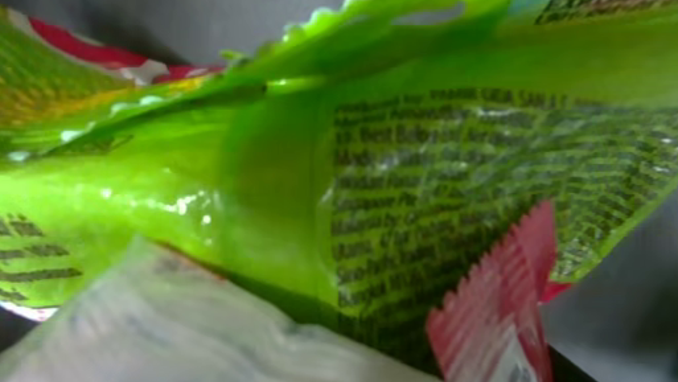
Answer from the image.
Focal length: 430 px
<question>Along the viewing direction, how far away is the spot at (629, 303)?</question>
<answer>10 centimetres</answer>
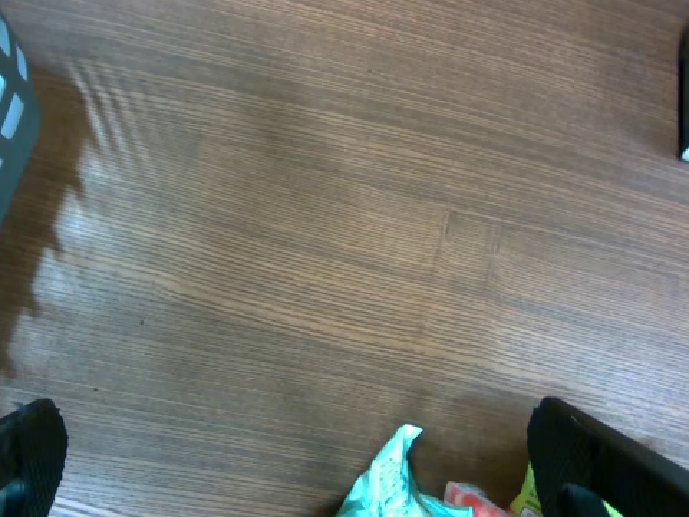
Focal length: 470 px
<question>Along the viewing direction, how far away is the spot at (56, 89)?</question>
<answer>26 centimetres</answer>
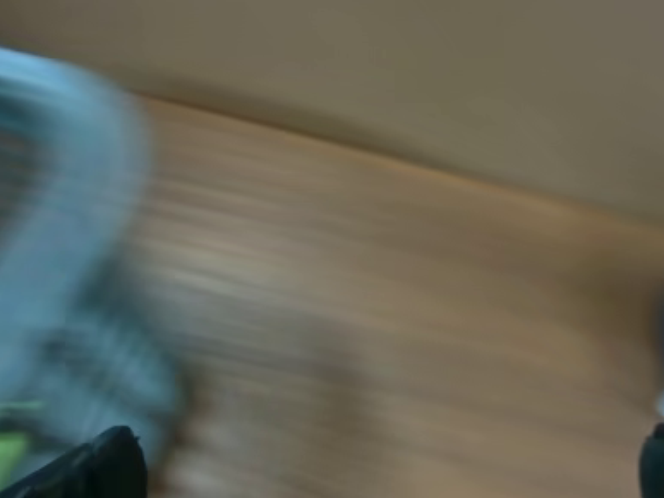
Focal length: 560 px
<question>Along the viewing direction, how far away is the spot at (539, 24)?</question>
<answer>40 centimetres</answer>
